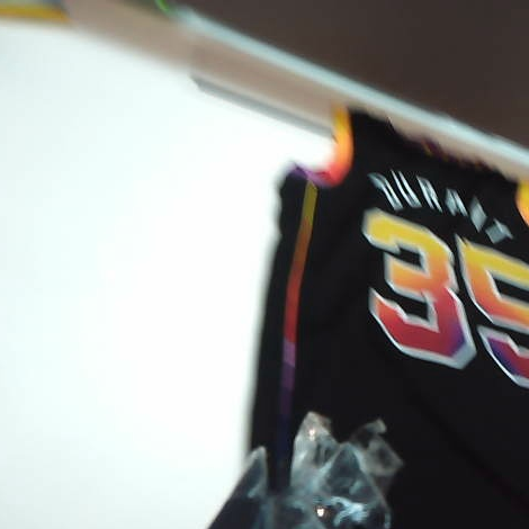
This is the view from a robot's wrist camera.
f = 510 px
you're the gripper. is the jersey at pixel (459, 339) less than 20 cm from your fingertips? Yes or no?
no

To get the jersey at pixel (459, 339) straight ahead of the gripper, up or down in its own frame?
down

